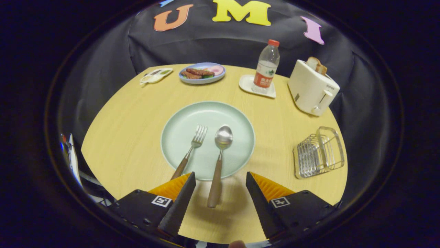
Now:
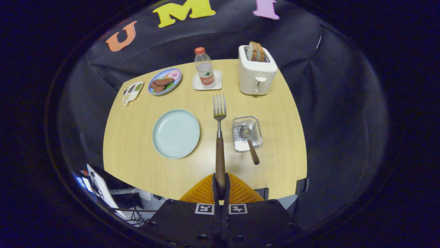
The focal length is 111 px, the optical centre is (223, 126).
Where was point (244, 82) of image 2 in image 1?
[308, 94]
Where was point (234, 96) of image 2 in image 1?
[290, 109]
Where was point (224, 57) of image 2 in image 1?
hidden
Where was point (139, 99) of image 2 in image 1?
[162, 83]
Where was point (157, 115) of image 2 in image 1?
[180, 104]
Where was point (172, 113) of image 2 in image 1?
[209, 105]
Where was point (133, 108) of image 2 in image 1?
[148, 91]
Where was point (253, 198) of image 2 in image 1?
on the gripper
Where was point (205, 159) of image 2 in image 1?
hidden
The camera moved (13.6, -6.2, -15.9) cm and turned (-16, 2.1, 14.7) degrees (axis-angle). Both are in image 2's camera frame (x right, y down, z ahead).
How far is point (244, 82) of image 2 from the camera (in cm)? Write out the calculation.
Match in image 1: (308, 94)
Lens distortion: too large to triangulate
Depth by eye: about 37.5 cm
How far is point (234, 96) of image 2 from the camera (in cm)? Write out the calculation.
Match in image 1: (290, 109)
Lens distortion: too large to triangulate
Depth by eye: about 45.3 cm
